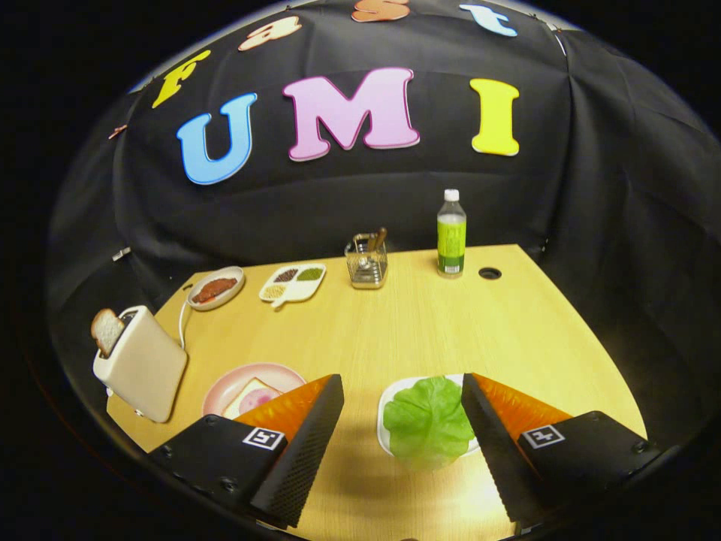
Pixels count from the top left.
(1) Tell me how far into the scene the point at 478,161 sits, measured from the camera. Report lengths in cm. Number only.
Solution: 60
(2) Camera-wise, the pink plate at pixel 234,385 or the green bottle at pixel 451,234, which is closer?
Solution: pink plate
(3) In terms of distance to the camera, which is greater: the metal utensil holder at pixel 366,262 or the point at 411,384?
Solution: metal utensil holder at pixel 366,262
